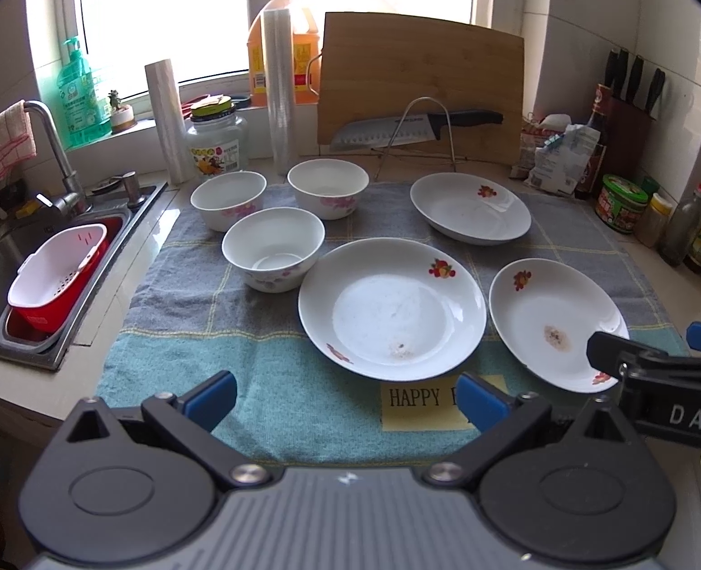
[request] Check the photo: how much farther is the surface at (369, 198) than the surface at (444, 228)? Round it.
[reply] 10 centimetres.
[request] Check the photo: how much farther is the surface at (426, 112) than the surface at (264, 305)? Round it.
[reply] 14 centimetres.
[request] Check the photo: how much farther is the surface at (273, 444) than the surface at (478, 418)? Round it.
[reply] 14 centimetres.
[request] depth of the surface at (228, 187)
Round it.
[reply] 48 centimetres.
